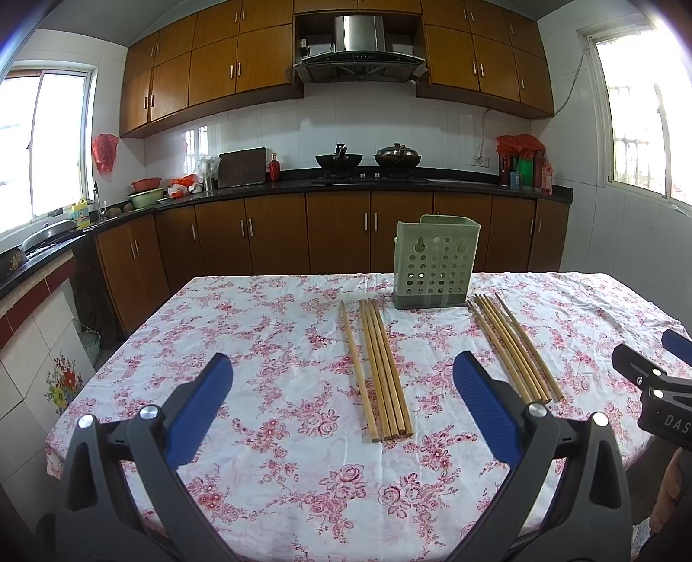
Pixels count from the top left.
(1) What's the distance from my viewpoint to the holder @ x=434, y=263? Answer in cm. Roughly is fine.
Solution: 40
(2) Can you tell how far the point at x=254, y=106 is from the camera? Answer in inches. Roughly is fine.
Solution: 70
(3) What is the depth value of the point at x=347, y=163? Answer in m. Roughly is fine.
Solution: 1.60
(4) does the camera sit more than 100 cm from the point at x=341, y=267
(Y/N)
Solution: Y.
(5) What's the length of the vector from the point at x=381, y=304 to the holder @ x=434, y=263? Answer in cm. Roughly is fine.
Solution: 11
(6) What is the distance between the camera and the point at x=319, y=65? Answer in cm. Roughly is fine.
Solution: 133
